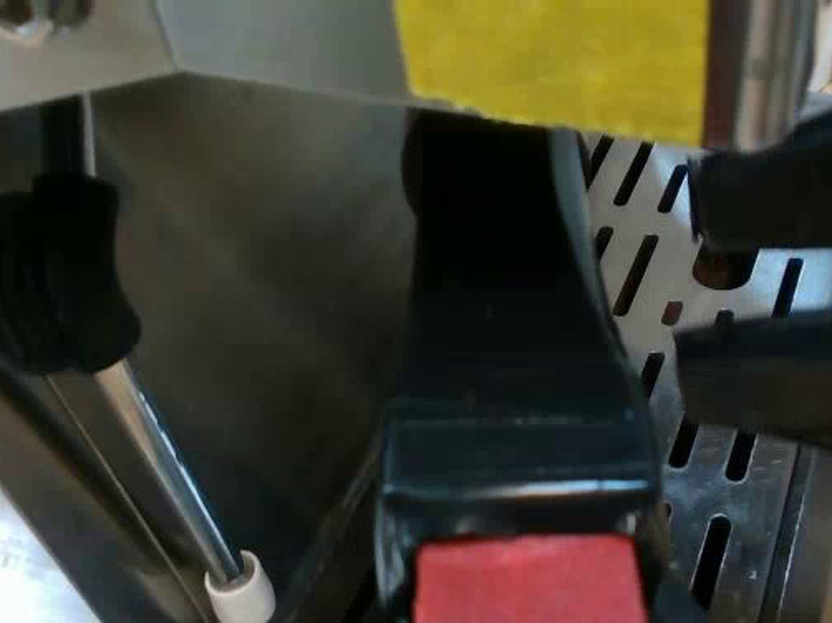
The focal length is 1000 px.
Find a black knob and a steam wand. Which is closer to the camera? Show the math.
Black knob: at (37, 265), depth: about 14.3 cm
Steam wand: at (241, 594), depth: about 21.2 cm
Compare the depths: 14.3 < 21.2
Closer to the camera: black knob
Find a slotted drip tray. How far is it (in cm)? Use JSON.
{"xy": [725, 514], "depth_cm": 25.9}
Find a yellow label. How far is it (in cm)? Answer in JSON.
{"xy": [551, 58], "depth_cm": 8.0}
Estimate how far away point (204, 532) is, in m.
0.199
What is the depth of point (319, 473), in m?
0.251
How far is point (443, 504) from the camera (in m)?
0.087
